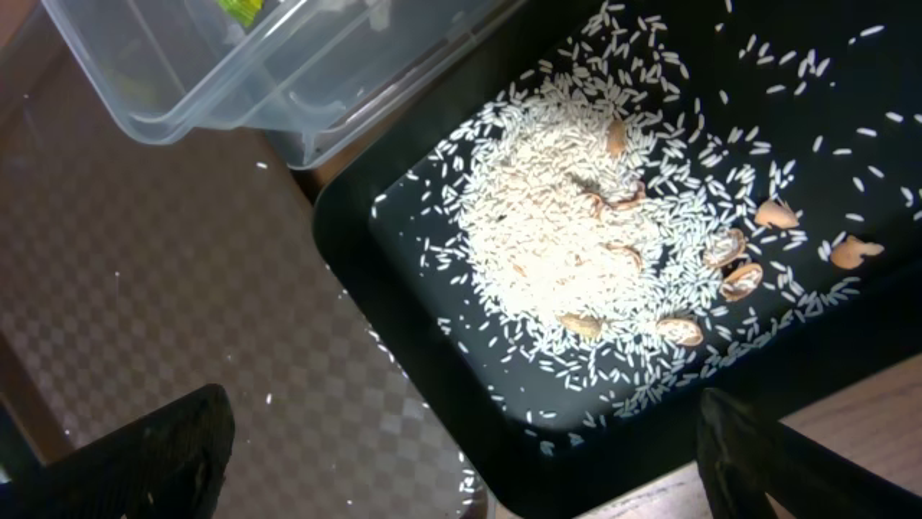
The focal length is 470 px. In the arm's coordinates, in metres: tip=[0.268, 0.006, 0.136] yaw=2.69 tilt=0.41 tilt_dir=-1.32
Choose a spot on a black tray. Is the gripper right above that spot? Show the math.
Black tray: at (859, 339)
Spot straight below the gripper: (536, 294)
Error right in the picture ≈ 0.128 m
Error up in the picture ≈ -0.008 m
Picture right, in the arm's axes = (cos(yaw), sin(yaw)) = (cos(2.69), sin(2.69)) = (-0.900, 0.436)
Picture up, in the arm's axes = (-sin(yaw), cos(yaw)) = (-0.436, -0.900)
Move = error right × picture right + error up × picture up = 0.128 × (-0.900, 0.436) + (-0.008) × (-0.436, -0.900) = (-0.112, 0.063) m
Target = tip + move = (0.268, 0.006) + (-0.112, 0.063) = (0.156, 0.069) m
Distance to move = √((-0.112)² + 0.063²) = 0.129 m
Lined up (within 0.02 m)? 0.129 ≥ 0.02, so no
